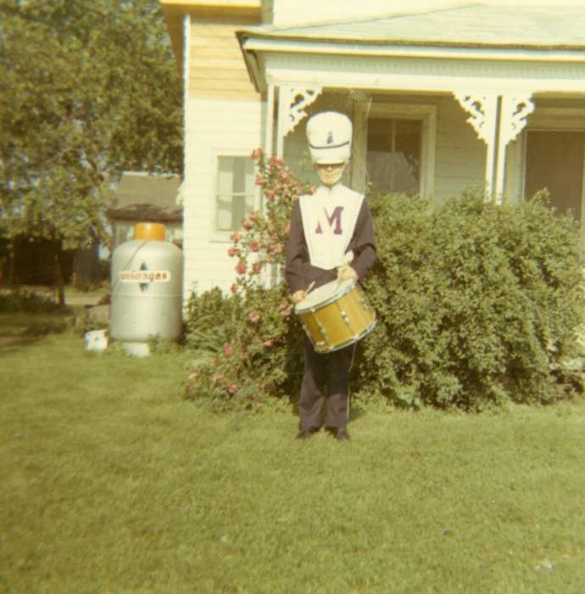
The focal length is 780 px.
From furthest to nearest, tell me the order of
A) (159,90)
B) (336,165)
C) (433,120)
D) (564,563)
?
1. (159,90)
2. (433,120)
3. (336,165)
4. (564,563)

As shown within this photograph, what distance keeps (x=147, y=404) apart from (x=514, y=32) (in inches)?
242

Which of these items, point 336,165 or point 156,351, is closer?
point 336,165

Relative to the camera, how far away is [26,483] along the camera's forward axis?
4.27 meters

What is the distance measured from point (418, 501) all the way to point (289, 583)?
1166 mm

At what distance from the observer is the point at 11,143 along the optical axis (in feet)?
64.5

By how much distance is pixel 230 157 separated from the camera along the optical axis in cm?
1066

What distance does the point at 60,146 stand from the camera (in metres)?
21.1

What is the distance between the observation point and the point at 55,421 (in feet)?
18.8

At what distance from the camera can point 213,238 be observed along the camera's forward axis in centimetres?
1058

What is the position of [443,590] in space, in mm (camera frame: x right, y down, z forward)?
(597, 1155, 3064)

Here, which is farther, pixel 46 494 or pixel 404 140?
pixel 404 140

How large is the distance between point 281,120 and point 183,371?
2946 millimetres

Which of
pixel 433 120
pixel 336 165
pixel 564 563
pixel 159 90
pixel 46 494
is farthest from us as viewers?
pixel 159 90

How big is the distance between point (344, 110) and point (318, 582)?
25.8ft

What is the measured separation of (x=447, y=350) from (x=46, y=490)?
3.23 m

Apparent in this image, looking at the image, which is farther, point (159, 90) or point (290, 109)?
point (159, 90)

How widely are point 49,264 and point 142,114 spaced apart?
20.2ft

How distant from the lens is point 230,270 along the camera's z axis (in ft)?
34.7

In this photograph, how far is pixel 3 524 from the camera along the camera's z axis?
12.0ft

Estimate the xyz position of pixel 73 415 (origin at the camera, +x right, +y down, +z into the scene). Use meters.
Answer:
(-1.67, 0.90, 5.92)

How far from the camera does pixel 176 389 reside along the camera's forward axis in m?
6.99

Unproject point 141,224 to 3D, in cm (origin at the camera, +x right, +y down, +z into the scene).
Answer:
(-188, -90, 963)
